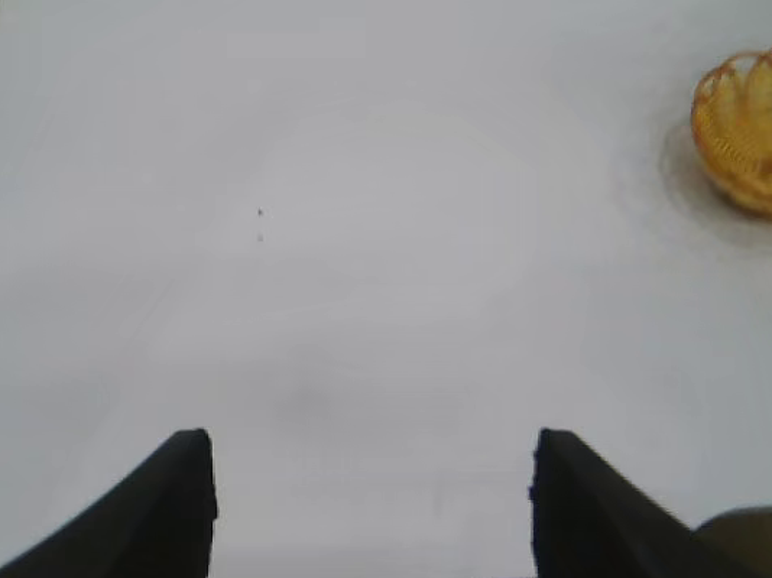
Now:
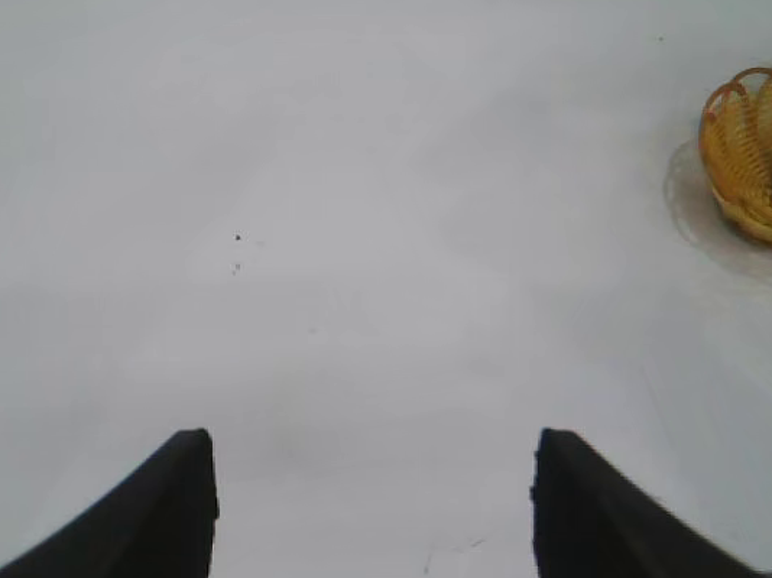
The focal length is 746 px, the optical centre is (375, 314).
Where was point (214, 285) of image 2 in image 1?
[238, 259]
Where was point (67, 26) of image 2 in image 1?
[92, 17]
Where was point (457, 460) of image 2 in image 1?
[464, 417]
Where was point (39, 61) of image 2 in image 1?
[68, 50]
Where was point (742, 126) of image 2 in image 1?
[732, 104]
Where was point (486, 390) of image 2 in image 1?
[491, 354]
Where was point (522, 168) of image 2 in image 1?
[525, 147]
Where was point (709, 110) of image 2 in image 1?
[701, 91]
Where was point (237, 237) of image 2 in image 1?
[258, 215]
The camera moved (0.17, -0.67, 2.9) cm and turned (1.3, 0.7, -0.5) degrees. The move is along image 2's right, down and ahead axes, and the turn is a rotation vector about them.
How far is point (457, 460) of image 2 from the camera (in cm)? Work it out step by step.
Match in image 1: (464, 417)
Lens distortion: small
Corrected for the turn = (464, 417) rotated by (-1.3, -0.7, 0.5) degrees = (454, 435)
Shift in y = 435 - 460 = -25 px
Pixels from centre = 435 - 314 = 121 px
Depth = (focal length * move down - pixels from centre * move ahead) / shift = (746 * (-0.67) - 121 * 2.9) / (-25) = (-499.82 - 350.9) / (-25) = -850.72 / (-25) = 34.0 cm
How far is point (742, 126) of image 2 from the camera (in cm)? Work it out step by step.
Match in image 1: (732, 104)
Lens distortion: small
Corrected for the turn = (732, 104) rotated by (-1.3, -0.7, 0.5) degrees = (720, 126)
Shift in x = 720 - 742 = -22 px
Pixels from centre = 720 - 375 = 345 px
Depth = (focal length * move right - pixels from centre * move ahead) / shift = (746 * 0.17 - 345 * 2.9) / (-22) = (126.82 - 1000.5) / (-22) = -873.68 / (-22) = 39.7 cm
